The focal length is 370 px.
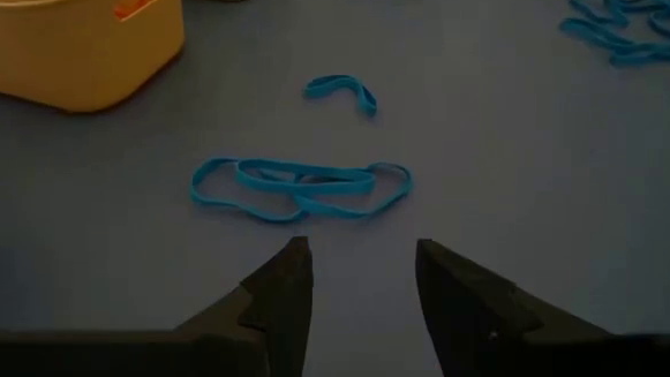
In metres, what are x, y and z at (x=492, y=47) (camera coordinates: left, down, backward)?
(-0.144, -0.128, -0.341)

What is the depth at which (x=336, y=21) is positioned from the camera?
36.1 centimetres

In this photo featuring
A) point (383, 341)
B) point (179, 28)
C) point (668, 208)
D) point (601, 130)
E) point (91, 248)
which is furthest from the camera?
point (179, 28)

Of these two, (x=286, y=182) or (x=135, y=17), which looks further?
(x=135, y=17)

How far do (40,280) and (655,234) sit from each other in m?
0.328

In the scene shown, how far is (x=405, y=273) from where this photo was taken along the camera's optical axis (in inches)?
7.44

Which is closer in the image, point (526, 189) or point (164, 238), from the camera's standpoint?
point (164, 238)

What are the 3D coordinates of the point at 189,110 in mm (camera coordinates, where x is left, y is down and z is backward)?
(103, -55, -264)

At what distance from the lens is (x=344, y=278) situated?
0.185 metres

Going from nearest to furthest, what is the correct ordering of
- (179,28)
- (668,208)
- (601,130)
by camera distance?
(668,208) → (601,130) → (179,28)

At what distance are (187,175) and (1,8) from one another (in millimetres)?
119

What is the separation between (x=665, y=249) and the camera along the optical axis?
0.206 metres

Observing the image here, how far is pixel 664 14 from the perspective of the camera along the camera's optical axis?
397 millimetres

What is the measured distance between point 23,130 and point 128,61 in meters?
0.081

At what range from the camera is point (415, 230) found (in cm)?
20.6

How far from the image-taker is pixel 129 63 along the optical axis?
0.838 ft

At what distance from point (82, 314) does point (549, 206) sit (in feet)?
0.833

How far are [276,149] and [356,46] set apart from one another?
0.146 meters

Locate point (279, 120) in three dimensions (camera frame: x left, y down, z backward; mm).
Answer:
(39, -47, -261)

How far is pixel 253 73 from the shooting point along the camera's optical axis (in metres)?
0.297

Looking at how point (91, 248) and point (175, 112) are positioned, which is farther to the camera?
point (175, 112)

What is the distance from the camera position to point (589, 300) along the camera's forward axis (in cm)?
18.4

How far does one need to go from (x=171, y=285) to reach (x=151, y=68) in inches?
6.99
